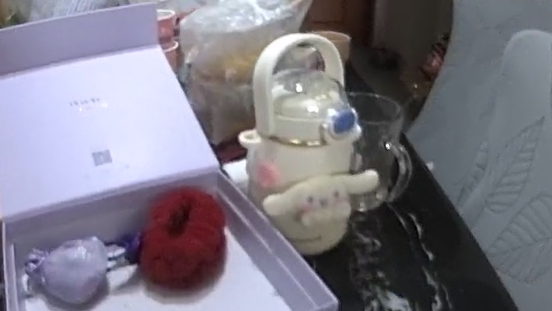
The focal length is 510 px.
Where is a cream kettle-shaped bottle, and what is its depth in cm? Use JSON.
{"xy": [304, 184], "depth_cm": 41.0}
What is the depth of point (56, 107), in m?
0.515
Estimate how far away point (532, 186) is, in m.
0.521
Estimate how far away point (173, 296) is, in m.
0.425
